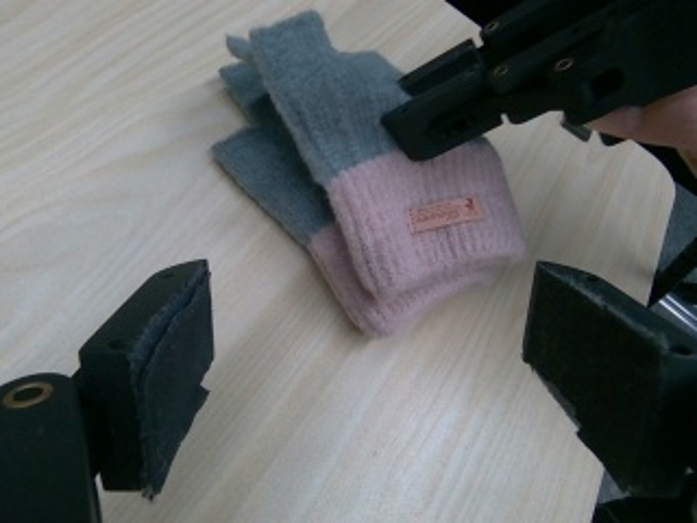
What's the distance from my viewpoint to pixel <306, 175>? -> 8.4 inches
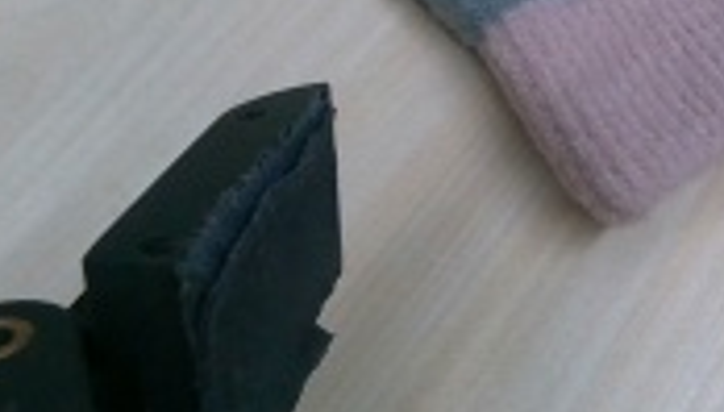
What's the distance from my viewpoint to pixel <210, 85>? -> 7.7 inches
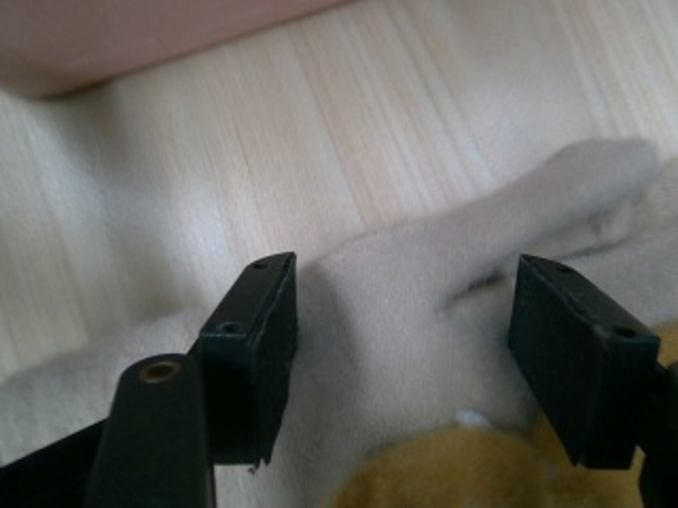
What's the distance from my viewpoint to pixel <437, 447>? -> 3.5 inches
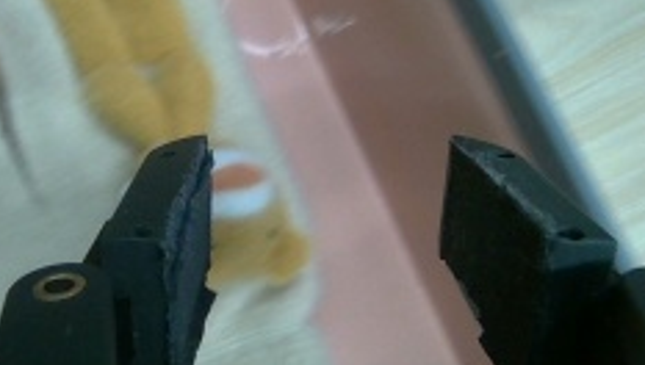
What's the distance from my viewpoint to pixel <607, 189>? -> 10.1 inches
